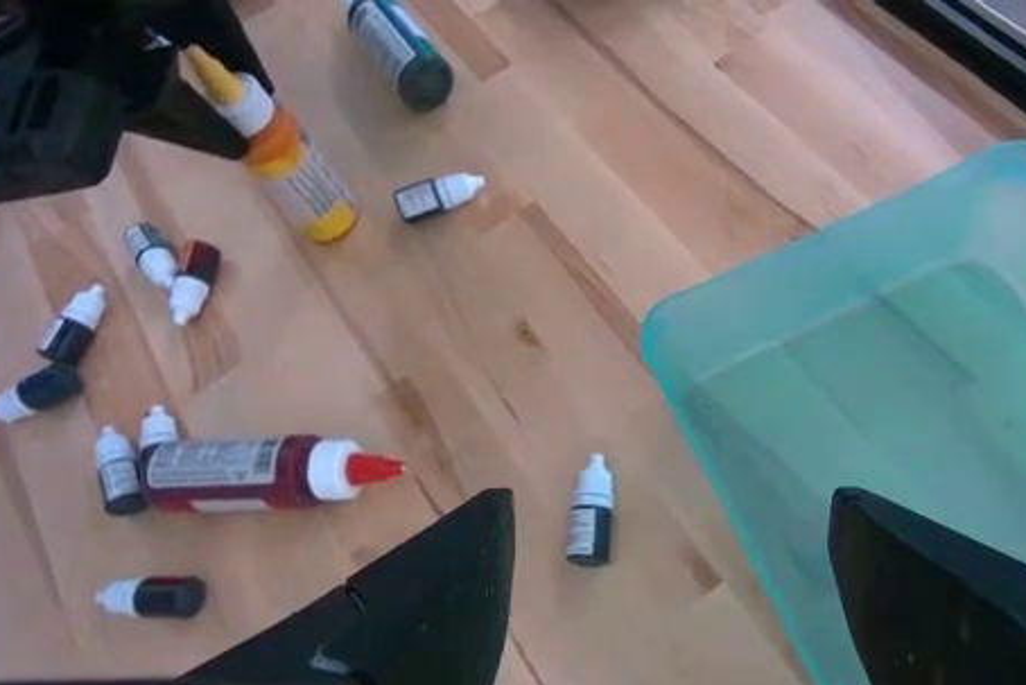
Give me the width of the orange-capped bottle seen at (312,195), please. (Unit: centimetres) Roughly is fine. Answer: ~3 centimetres
